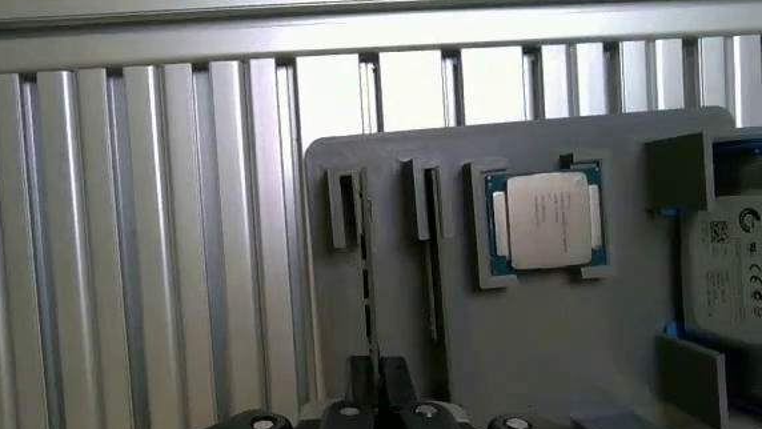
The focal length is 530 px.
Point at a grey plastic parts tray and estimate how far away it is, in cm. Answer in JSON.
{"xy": [553, 341], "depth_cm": 24.9}
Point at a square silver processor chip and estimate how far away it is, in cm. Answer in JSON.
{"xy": [546, 203], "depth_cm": 23.3}
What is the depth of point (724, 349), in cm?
22.2
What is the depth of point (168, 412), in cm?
25.1
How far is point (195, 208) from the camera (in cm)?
24.9
